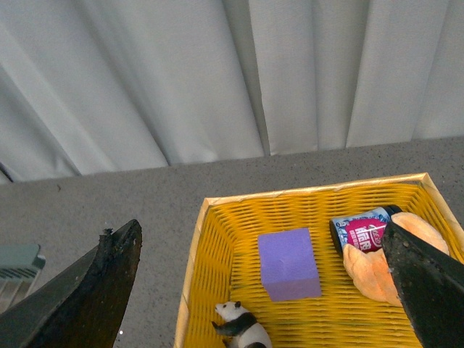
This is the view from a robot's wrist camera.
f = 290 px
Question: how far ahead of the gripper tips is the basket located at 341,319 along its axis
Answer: 112 mm ahead.

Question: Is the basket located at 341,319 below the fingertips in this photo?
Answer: Yes.

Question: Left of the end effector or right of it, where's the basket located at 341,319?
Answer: right

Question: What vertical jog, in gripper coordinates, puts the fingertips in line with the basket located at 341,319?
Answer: You'd move 218 mm down.

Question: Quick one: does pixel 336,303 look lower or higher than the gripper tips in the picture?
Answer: In the picture, pixel 336,303 appears lower than the gripper tips.

